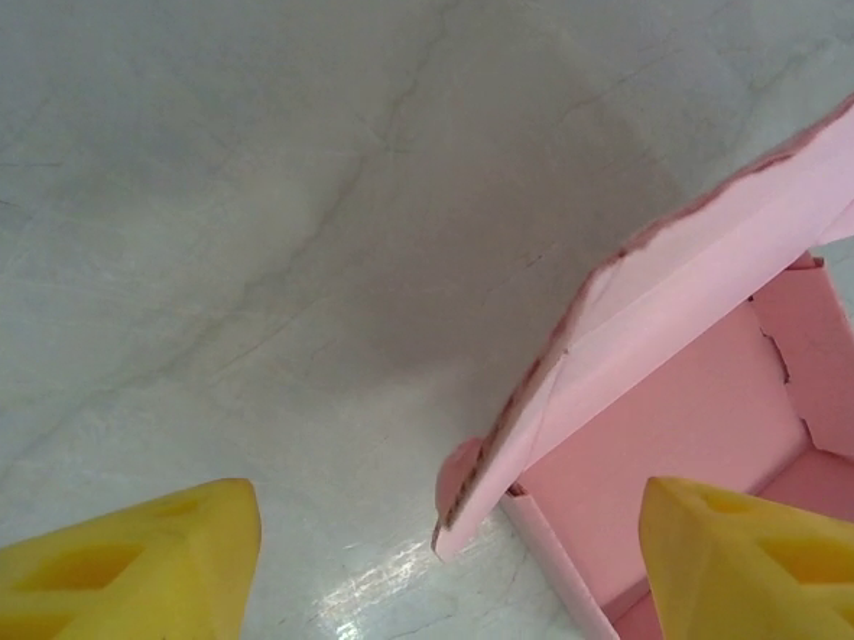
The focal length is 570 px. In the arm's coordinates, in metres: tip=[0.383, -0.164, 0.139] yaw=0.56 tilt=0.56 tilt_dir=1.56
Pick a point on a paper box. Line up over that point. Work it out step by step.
Paper box: at (704, 359)
Going straight down, the gripper lands at: (343, 396)
Gap right in the image ~ 0.160 m
Gap up in the image ~ 0.007 m
Image right, in the arm's axes = (cos(yaw), sin(yaw)) = (cos(0.56), sin(0.56)) = (0.847, 0.531)
Image up, in the arm's axes = (-sin(yaw), cos(yaw)) = (-0.531, 0.847)
Move = gap right * image right + gap up * image up = 0.160 * (0.847, 0.531) + 0.007 * (-0.531, 0.847) = (0.132, 0.091) m
New position = tip + move = (0.383, -0.164) + (0.132, 0.091) = (0.515, -0.073) m
Distance to move = sqrt(0.132**2 + 0.091**2) = 0.160 m
Already lined up (within 0.02 m)? 0.160 >= 0.02, so no
